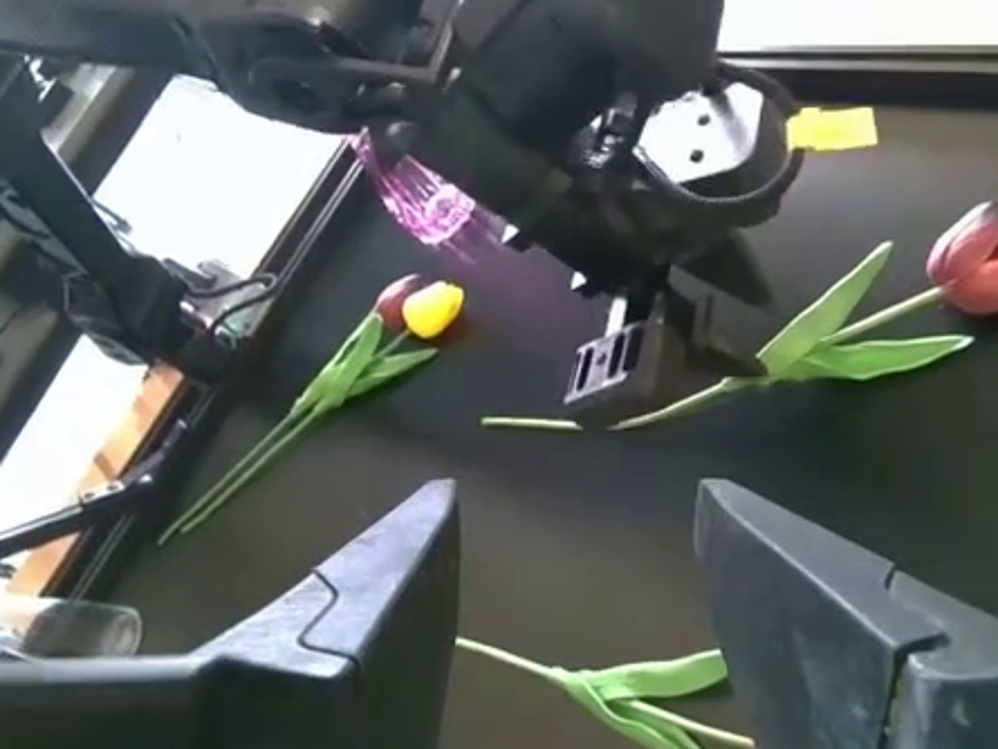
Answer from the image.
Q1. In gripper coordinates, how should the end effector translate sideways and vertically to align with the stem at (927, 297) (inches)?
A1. 7.7 in right, 1.2 in down

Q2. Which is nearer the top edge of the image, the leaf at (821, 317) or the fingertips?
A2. the leaf at (821, 317)

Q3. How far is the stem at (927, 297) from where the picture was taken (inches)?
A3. around 14.6 in

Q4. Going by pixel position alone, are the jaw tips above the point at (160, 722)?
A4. yes

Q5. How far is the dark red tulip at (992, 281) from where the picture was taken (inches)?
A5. around 13.2 in

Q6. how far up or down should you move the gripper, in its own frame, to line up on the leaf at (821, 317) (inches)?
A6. 1.7 in down

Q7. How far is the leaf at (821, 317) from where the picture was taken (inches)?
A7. around 14.8 in

